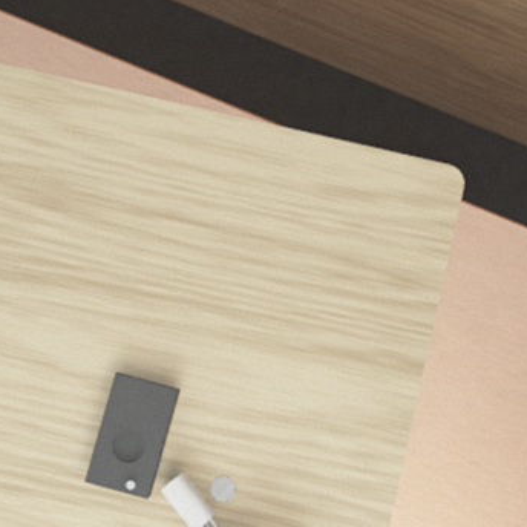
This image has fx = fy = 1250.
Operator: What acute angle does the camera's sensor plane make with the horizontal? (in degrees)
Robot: Approx. 5 degrees
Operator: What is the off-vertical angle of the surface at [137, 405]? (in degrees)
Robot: Approx. 90 degrees
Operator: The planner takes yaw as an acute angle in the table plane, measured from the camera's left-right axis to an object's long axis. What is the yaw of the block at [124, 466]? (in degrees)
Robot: Approx. 75 degrees
